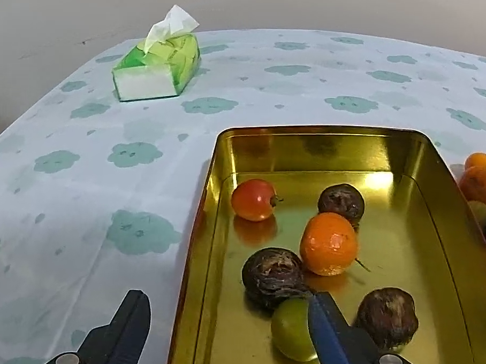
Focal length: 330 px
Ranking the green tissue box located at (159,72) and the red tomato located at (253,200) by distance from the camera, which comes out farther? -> green tissue box
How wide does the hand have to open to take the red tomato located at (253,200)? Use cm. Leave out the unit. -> 3.3
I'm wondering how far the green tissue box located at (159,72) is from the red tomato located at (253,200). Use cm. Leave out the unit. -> 26.8
